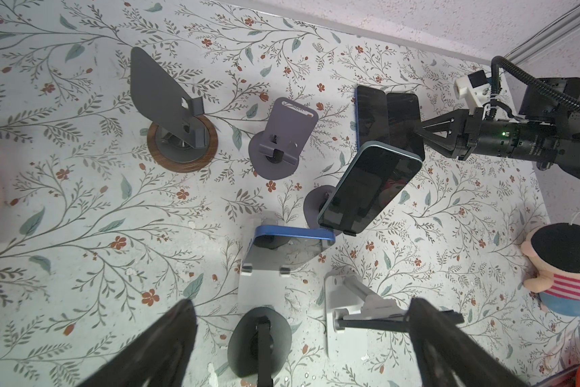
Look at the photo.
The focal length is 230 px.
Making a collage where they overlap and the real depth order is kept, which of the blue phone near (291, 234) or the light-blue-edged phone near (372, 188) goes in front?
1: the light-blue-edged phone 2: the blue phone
2: the blue phone
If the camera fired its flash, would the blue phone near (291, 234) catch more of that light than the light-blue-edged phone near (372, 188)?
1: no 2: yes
2: yes
